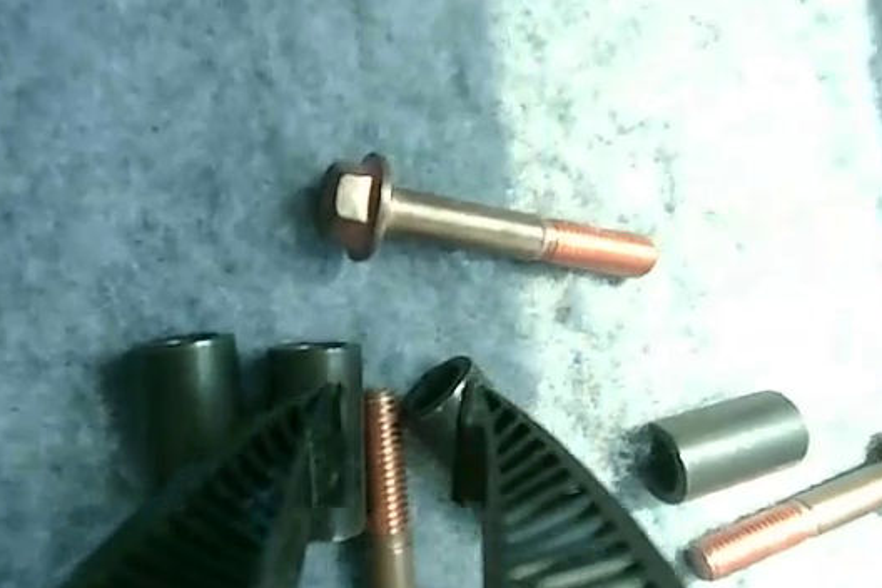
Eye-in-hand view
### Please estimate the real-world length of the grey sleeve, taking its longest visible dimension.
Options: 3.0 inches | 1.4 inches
1.4 inches

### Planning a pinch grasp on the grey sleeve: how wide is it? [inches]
0.7 inches

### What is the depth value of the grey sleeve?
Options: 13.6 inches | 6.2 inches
6.2 inches

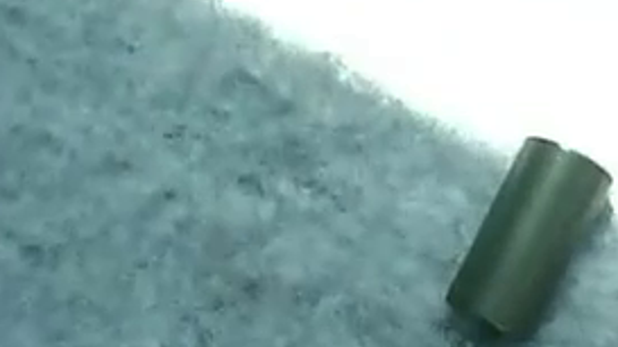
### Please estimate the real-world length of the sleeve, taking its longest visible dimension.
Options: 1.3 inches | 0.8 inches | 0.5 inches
1.3 inches

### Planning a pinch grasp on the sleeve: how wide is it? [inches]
0.7 inches

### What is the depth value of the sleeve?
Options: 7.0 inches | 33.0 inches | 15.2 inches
7.0 inches

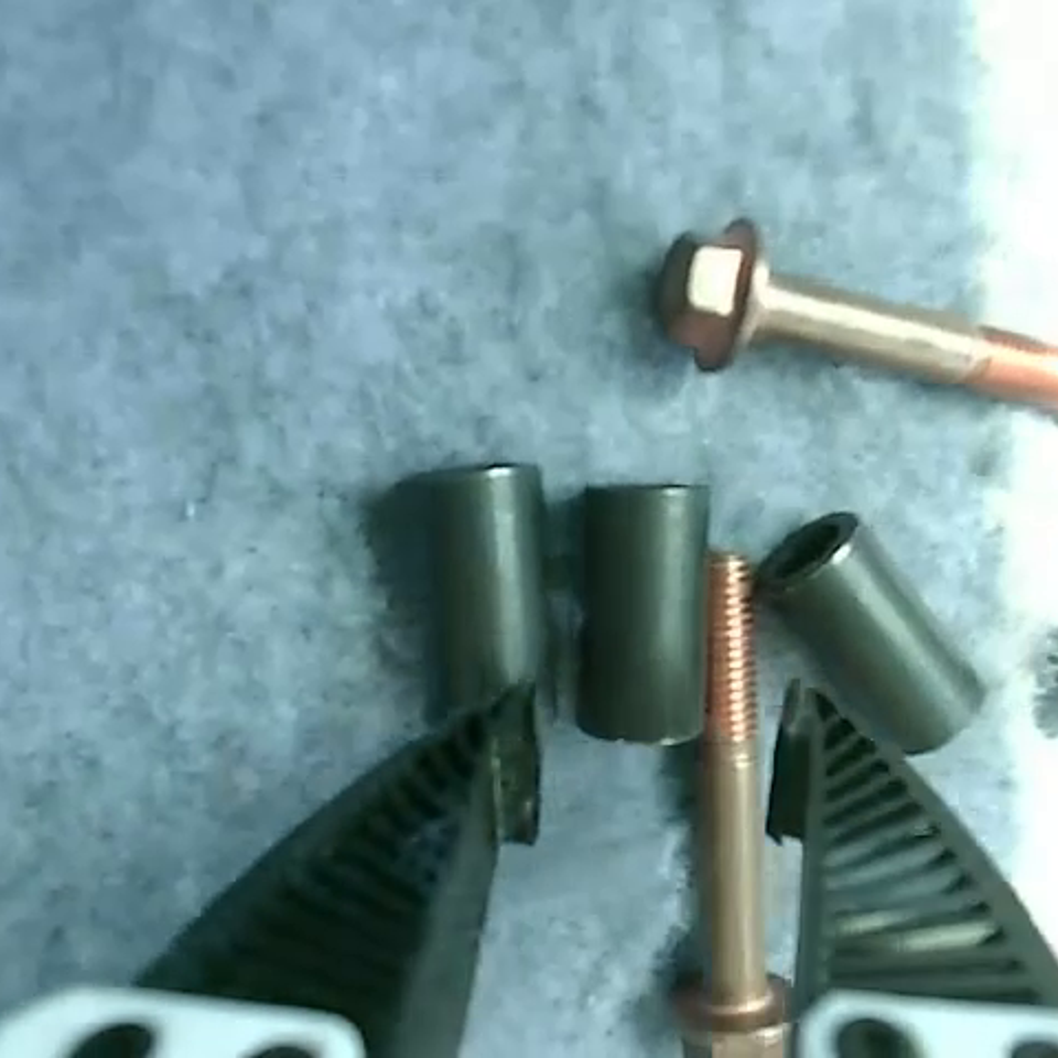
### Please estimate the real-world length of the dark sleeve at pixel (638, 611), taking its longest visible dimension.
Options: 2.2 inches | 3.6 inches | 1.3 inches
1.3 inches

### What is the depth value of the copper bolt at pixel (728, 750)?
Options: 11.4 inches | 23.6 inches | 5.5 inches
5.5 inches

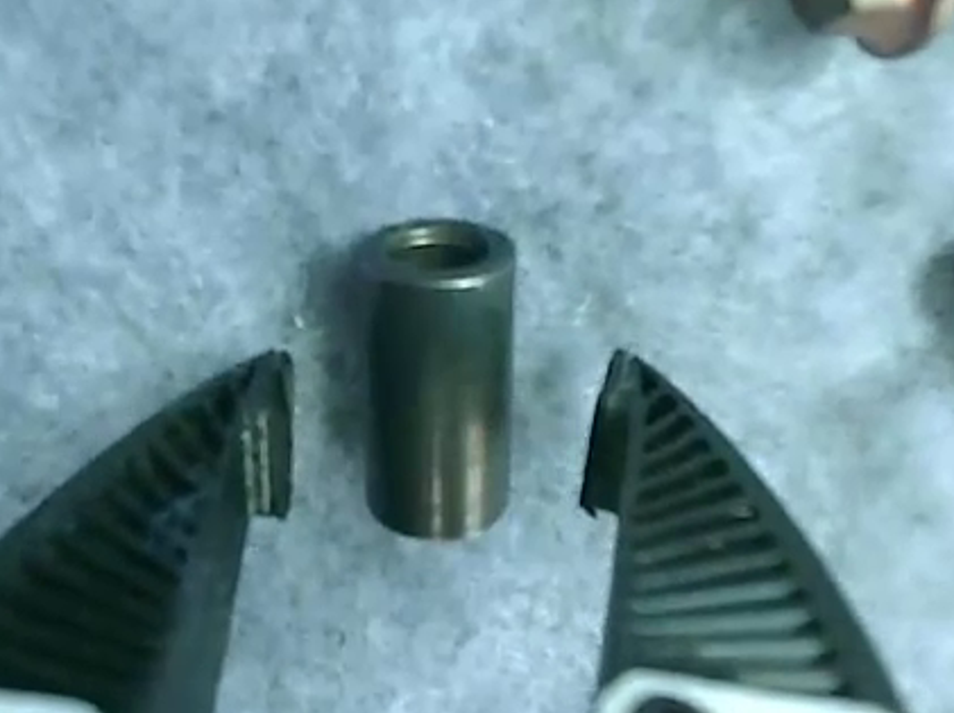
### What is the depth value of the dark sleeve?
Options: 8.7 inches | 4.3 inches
4.3 inches

